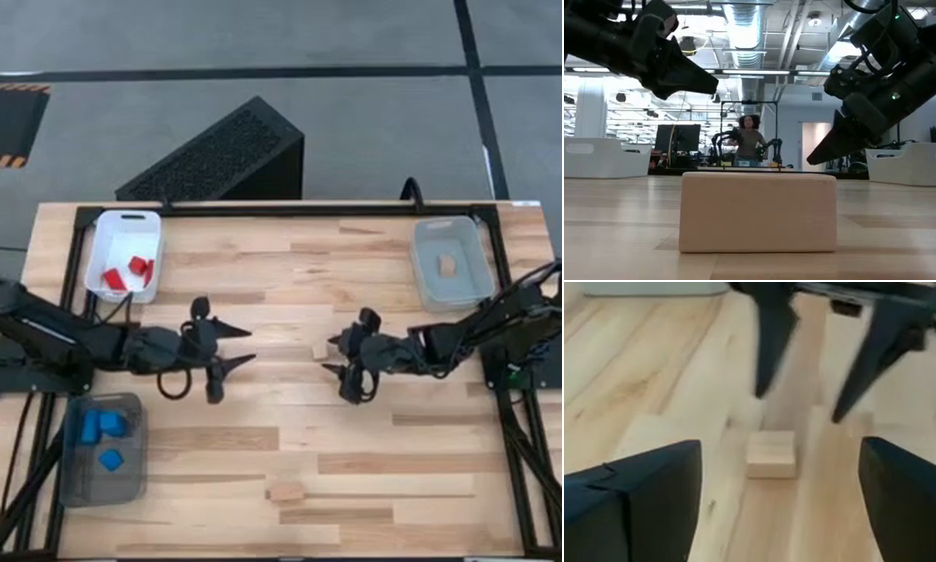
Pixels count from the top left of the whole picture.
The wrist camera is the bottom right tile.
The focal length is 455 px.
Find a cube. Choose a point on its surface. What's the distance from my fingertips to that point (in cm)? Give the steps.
Where the fingertips would meet: at (779, 460), depth ≈ 11.0 cm
Cube: at (773, 453), depth ≈ 28.9 cm
Forward = object depth - fingertip depth = 28.9 - 11.0 = 17.9 cm
Right of the fingertips ≈ 1.2 cm
Down from the fingertips ≈ 2.7 cm
Straight-line distance = √(forward² + right² + down²) = √(17.9² + 1.2² + 2.7²) = 18.1 cm
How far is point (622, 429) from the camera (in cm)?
33.7
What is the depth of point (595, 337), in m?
0.447
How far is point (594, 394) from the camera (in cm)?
37.3
